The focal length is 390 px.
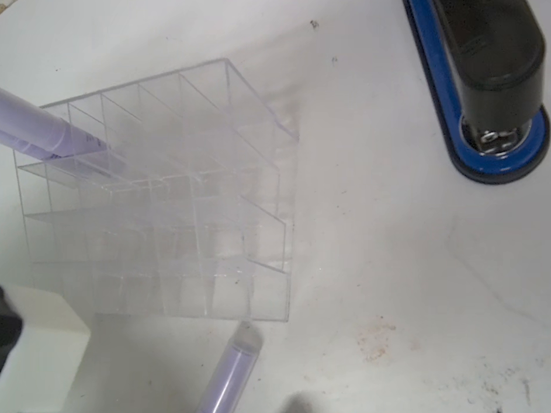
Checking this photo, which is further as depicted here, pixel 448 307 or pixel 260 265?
pixel 260 265

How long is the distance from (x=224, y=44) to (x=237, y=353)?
188mm

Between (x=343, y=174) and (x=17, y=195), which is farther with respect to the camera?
(x=17, y=195)

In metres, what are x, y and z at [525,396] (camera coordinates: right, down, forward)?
(0.100, 0.071, 0.147)

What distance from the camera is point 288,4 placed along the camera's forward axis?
258 mm

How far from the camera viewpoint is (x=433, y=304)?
0.564 feet

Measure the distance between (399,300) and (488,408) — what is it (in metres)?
0.054

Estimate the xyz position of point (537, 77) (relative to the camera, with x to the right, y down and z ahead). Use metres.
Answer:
(0.085, -0.039, 0.125)

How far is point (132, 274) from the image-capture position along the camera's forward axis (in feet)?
0.851

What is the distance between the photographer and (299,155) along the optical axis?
0.225m

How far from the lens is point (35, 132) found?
0.201m

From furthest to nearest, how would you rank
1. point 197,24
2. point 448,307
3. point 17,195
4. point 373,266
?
1. point 17,195
2. point 197,24
3. point 373,266
4. point 448,307

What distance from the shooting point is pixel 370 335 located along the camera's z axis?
0.593 ft

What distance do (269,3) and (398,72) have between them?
0.107 meters

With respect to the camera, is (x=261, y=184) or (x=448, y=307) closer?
(x=448, y=307)

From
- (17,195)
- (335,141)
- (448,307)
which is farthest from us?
(17,195)

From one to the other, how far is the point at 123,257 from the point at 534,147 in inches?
9.52

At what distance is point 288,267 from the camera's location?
0.209m

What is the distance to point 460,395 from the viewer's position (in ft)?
0.517

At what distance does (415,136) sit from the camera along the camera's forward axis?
0.643 feet

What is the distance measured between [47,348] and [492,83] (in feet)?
0.522

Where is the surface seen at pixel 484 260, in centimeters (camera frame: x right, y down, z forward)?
(9.2, 2.2, 16.6)

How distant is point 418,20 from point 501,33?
0.080 meters
